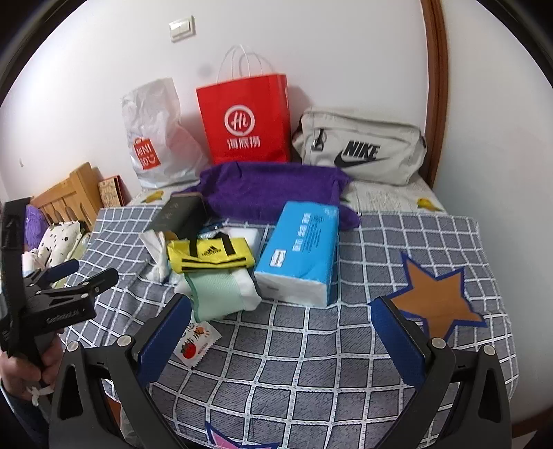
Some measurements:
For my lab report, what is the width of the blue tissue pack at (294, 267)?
~8.8 cm
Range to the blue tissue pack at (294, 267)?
~24.5 cm
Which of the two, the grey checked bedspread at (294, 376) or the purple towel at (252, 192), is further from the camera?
the purple towel
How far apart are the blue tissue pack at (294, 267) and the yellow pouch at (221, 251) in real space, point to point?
~9.6 cm
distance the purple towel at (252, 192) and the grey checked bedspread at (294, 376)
~40.1 cm
